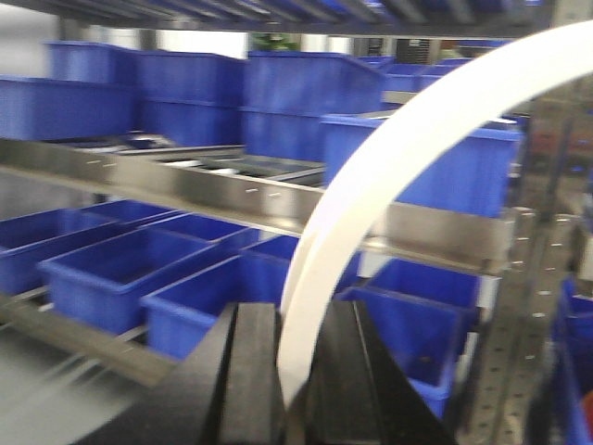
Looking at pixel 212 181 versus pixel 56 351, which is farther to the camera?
pixel 56 351

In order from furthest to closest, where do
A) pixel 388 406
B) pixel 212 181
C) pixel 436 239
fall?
pixel 212 181, pixel 436 239, pixel 388 406

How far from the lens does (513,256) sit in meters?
0.835

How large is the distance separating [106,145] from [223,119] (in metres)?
0.419

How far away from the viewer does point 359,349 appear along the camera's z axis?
0.091m

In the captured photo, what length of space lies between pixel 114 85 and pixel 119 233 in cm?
61.3

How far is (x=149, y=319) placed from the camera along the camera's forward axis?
53.73 inches

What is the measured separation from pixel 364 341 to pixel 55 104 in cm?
160.8

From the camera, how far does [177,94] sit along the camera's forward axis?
1.659m

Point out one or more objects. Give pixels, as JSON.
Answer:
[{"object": "bent white band", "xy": [417, 121]}]

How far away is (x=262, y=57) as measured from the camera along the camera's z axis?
1.473m

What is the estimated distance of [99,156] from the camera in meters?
1.184

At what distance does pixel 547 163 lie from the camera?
30.49 inches

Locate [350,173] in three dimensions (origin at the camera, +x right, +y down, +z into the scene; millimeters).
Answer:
(13, -6, 93)

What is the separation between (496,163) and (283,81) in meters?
0.796

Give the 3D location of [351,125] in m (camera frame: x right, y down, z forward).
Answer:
(0.127, -0.149, 0.902)

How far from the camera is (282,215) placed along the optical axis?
3.246 ft

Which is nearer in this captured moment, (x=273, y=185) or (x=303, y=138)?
(x=273, y=185)
